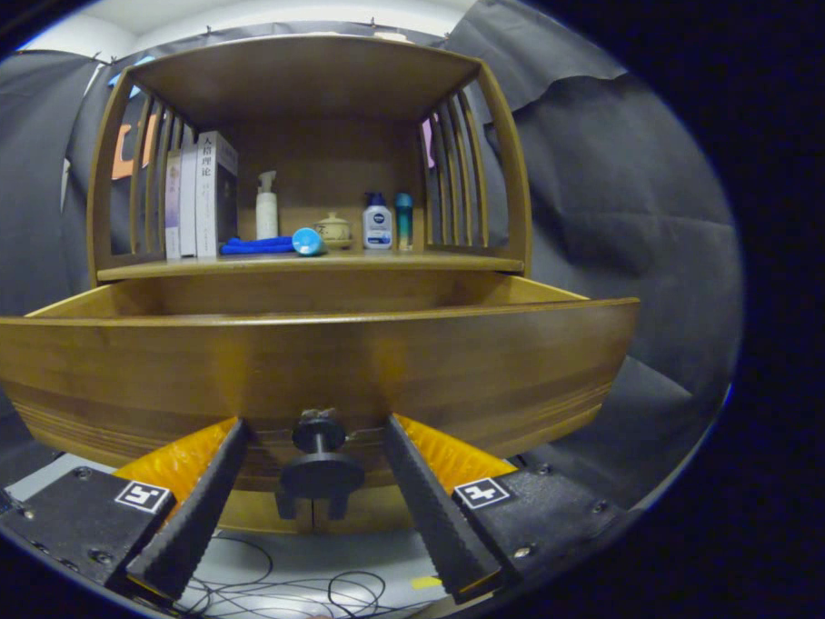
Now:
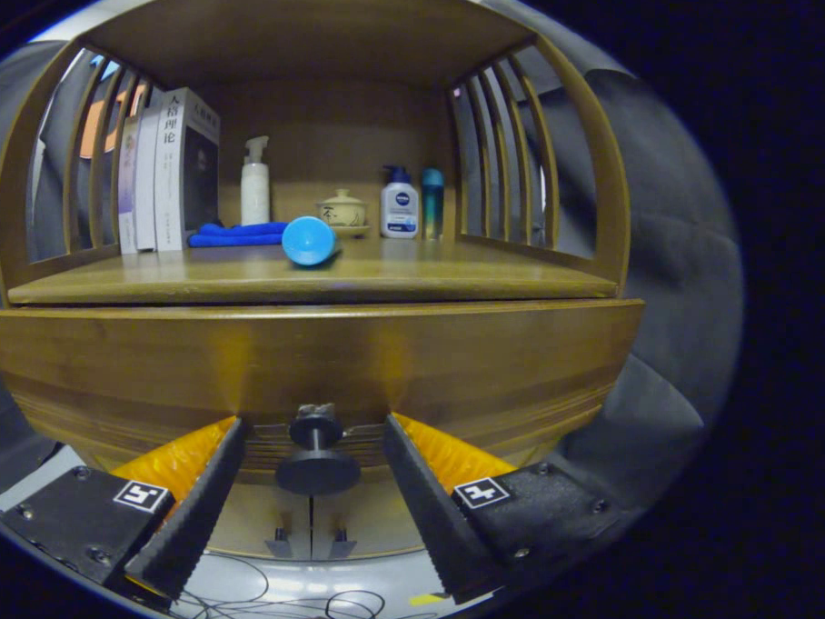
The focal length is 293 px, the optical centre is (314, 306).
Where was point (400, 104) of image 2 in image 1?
[378, 140]
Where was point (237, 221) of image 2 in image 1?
[253, 236]
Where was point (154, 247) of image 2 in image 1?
[194, 254]
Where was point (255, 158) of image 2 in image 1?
[266, 188]
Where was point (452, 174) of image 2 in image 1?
[420, 196]
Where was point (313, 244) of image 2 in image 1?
[310, 244]
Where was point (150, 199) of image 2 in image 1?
[192, 218]
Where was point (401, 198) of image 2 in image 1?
[377, 218]
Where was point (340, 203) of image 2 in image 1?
[330, 222]
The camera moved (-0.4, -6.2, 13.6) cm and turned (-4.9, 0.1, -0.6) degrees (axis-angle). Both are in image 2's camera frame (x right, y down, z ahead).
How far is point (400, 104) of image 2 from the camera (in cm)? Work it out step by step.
Match in image 1: (378, 140)
Lens distortion: too large to triangulate
Estimated depth ≈ 38.8 cm
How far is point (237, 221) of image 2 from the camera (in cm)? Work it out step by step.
Match in image 1: (253, 236)
Lens distortion: too large to triangulate
Estimated depth ≈ 46.9 cm
